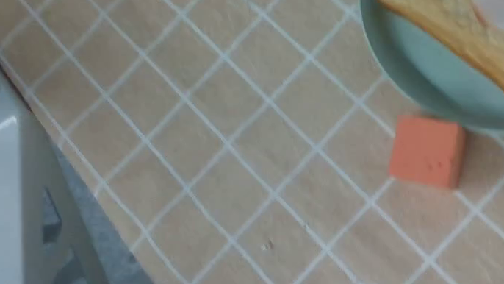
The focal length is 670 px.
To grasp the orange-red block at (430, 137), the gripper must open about 0.038 m.
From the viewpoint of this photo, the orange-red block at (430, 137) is 0.367 m away.
